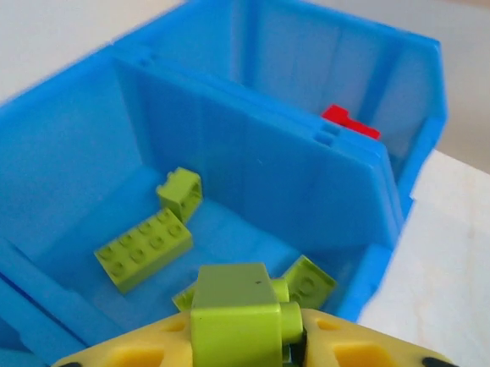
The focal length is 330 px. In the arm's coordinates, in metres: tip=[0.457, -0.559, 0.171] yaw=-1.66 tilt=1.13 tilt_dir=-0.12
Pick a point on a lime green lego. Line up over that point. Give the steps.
Lime green lego: at (233, 334)
Spot straight below the gripper: (251, 326)
Offset right in the picture ≈ -0.005 m
Offset up in the picture ≈ -0.009 m
Picture right, in the arm's axes = (cos(yaw), sin(yaw)) = (cos(-1.66), sin(-1.66)) = (-0.089, -0.996)
Picture up, in the arm's axes = (-sin(yaw), cos(yaw)) = (0.996, -0.089)
Move = offset right * picture right + offset up * picture up = -0.005 * (-0.089, -0.996) + (-0.009) * (0.996, -0.089) = (-0.009, 0.006) m
New position = tip + move = (0.457, -0.559) + (-0.009, 0.006) = (0.448, -0.553) m
Distance to move = sqrt((-0.009)^2 + 0.006^2) = 0.011 m
Lined up before the move (within 0.02 m)? 0.011 < 0.02, so yes
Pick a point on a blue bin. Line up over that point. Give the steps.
Blue bin: at (254, 144)
Spot straight below the gripper: (251, 326)
Offset right in the picture ≈ 0.006 m
Offset up in the picture ≈ 0.132 m
Picture right, in the arm's axes = (cos(yaw), sin(yaw)) = (cos(-1.66), sin(-1.66)) = (-0.089, -0.996)
Picture up, in the arm's axes = (-sin(yaw), cos(yaw)) = (0.996, -0.089)
Move = offset right * picture right + offset up * picture up = 0.006 * (-0.089, -0.996) + 0.132 * (0.996, -0.089) = (0.131, -0.018) m
New position = tip + move = (0.457, -0.559) + (0.131, -0.018) = (0.588, -0.577) m
Distance to move = sqrt(0.131^2 + (-0.018)^2) = 0.132 m
Lined up before the move (within 0.02 m)? 0.132 >= 0.02, so no
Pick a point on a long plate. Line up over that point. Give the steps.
Long plate: at (144, 248)
Spot straight below the gripper: (251, 326)
Offset right in the picture ≈ -0.070 m
Offset up in the picture ≈ 0.095 m
Picture right, in the arm's axes = (cos(yaw), sin(yaw)) = (cos(-1.66), sin(-1.66)) = (-0.089, -0.996)
Picture up, in the arm's axes = (-sin(yaw), cos(yaw)) = (0.996, -0.089)
Move = offset right * picture right + offset up * picture up = -0.070 * (-0.089, -0.996) + 0.095 * (0.996, -0.089) = (0.101, 0.061) m
New position = tip + move = (0.457, -0.559) + (0.101, 0.061) = (0.558, -0.498) m
Distance to move = sqrt(0.101^2 + 0.061^2) = 0.118 m
Lined up before the move (within 0.02 m)? 0.118 >= 0.02, so no
